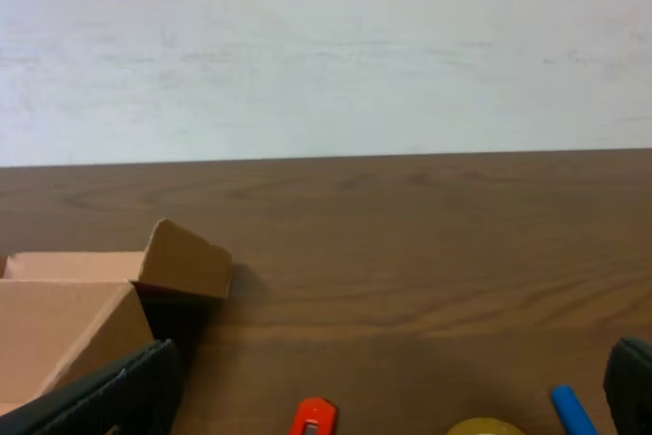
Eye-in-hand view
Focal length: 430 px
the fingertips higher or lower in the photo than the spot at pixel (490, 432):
higher
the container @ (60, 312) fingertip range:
24.0 cm
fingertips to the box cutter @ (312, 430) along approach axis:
10.7 cm
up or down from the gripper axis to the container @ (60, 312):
down
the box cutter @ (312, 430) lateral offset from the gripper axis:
left 4.4 cm
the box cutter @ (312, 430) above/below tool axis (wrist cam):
down 15.2 cm
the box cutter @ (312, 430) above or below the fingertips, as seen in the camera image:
below
